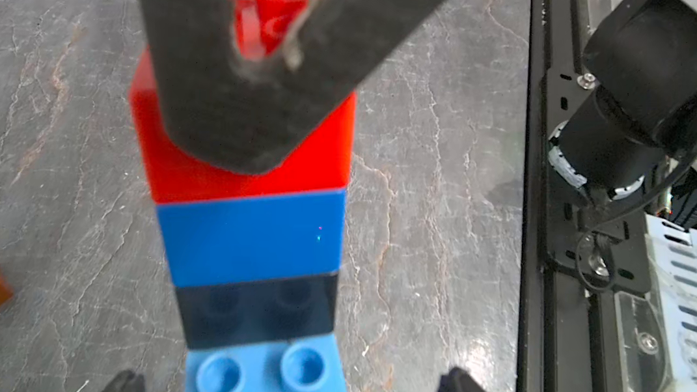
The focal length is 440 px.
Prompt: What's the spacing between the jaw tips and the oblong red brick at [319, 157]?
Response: 6 cm

